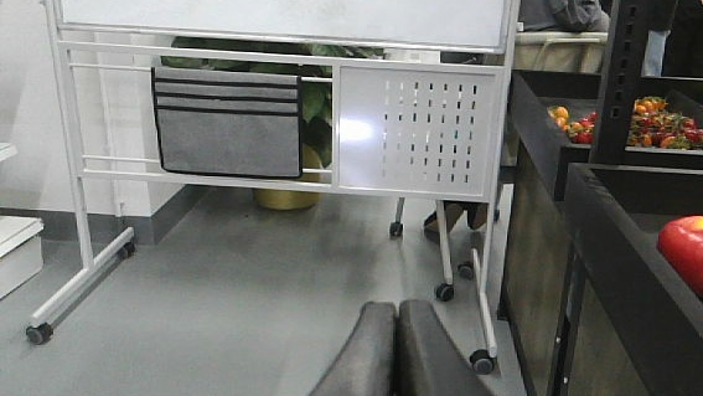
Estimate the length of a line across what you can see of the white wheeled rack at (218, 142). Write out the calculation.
True span ≈ 122.4 cm
Edges: (65, 140), (500, 147)
Apparent span = √((500 - 65)² + (147 - 140)²) = 435 px
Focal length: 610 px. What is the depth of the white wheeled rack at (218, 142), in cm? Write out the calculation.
Distance from the camera = focal length · true span / apparent span = 610 · 122.4 / 435 = 171.6 cm
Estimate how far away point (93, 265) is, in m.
1.96
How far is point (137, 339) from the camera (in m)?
1.75
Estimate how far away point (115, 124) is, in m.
2.01
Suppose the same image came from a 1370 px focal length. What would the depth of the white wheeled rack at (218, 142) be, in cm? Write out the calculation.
Distance from the camera = focal length · true span / apparent span = 1370 · 122.4 / 435 = 385.5 cm
